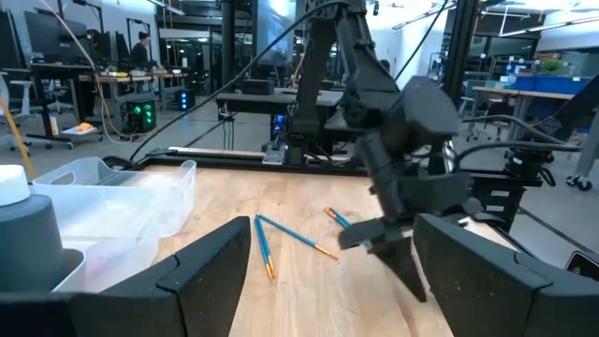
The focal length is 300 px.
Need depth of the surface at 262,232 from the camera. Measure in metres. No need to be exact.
Approximately 0.47 m
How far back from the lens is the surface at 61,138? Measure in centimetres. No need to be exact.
Approximately 375 cm
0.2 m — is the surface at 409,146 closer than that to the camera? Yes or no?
No
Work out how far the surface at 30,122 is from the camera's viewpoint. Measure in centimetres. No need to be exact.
Approximately 383 cm
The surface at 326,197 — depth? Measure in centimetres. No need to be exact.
Approximately 63 cm
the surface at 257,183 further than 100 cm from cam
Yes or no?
No
